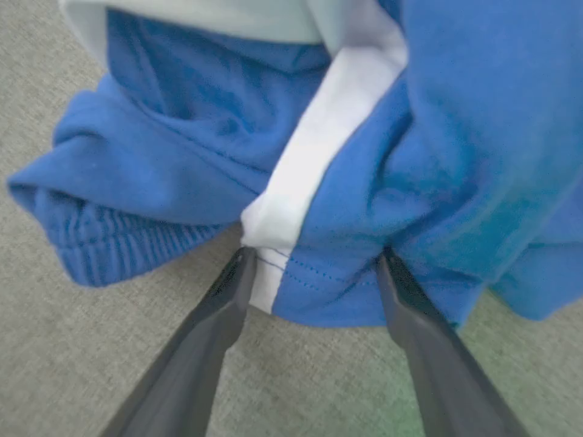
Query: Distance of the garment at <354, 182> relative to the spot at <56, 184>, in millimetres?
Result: 72 mm
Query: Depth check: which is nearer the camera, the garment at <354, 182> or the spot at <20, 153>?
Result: the garment at <354, 182>
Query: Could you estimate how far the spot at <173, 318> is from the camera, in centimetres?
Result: 9.2 cm
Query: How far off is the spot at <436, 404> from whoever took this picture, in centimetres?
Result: 5.7 cm
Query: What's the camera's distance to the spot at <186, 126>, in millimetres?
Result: 88 mm
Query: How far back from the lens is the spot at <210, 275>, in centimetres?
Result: 9.8 cm
